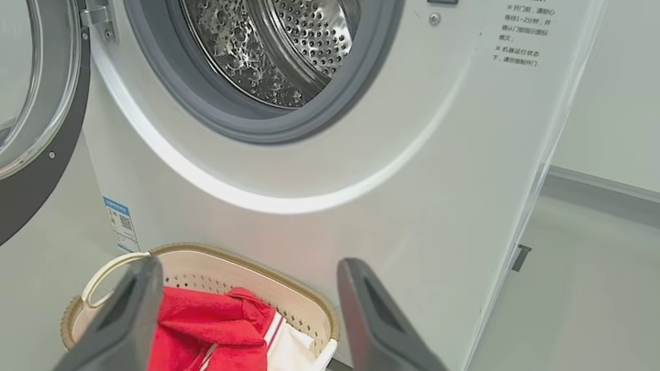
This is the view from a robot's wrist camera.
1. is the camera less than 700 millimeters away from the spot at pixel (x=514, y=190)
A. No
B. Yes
B
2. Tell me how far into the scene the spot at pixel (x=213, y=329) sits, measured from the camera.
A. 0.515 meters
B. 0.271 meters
A
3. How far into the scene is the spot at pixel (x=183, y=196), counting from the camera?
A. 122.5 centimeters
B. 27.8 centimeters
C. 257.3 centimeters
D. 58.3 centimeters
D
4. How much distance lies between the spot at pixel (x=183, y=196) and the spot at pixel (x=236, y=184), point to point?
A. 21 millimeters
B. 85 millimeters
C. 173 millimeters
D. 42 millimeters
B
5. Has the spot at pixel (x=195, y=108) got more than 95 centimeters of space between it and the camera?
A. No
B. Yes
A
